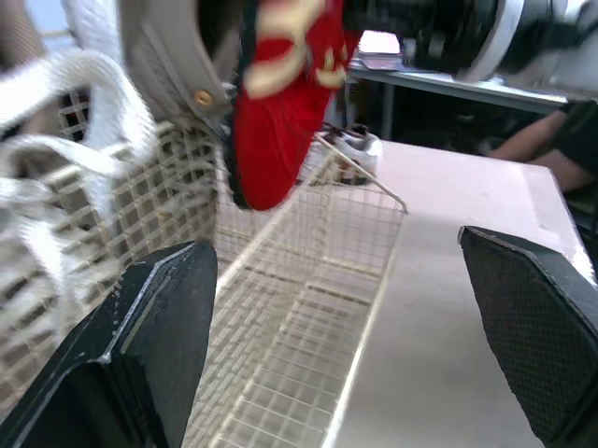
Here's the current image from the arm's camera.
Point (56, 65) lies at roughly 5 in from the camera.
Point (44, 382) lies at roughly 2 in from the camera.
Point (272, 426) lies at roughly 10 in from the camera.
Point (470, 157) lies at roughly 27 in from the camera.
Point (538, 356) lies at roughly 3 in from the camera.
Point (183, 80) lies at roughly 8 in from the camera.
